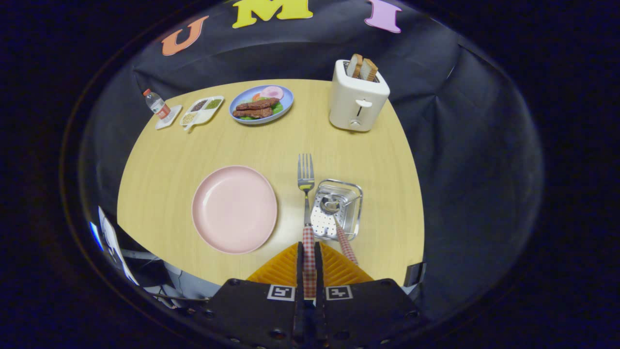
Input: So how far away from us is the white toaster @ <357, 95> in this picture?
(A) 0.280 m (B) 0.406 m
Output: (A) 0.280 m
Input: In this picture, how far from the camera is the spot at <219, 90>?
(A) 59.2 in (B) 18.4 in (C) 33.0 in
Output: (B) 18.4 in
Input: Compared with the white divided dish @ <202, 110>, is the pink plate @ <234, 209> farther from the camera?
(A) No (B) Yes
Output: (A) No
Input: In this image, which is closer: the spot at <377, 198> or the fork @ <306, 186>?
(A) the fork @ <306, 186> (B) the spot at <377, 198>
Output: (A) the fork @ <306, 186>
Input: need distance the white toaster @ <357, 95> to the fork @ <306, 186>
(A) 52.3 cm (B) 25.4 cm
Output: (B) 25.4 cm
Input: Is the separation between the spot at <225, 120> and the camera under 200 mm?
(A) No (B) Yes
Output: (A) No
